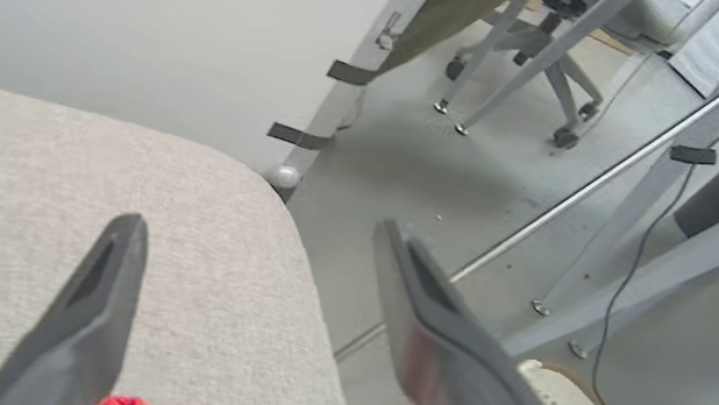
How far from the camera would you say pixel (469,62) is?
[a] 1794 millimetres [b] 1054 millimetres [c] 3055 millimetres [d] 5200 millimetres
[a] 1794 millimetres
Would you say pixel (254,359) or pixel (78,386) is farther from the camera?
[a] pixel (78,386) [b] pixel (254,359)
[b] pixel (254,359)
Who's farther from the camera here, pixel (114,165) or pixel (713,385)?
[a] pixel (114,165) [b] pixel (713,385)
[b] pixel (713,385)
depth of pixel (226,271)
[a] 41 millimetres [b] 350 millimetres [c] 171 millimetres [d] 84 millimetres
[b] 350 millimetres
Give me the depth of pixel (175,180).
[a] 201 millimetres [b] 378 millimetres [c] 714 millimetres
[b] 378 millimetres
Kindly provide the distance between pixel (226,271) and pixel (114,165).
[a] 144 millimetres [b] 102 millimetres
[b] 102 millimetres
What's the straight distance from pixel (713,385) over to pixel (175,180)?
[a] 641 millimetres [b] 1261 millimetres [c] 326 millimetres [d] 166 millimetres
[b] 1261 millimetres
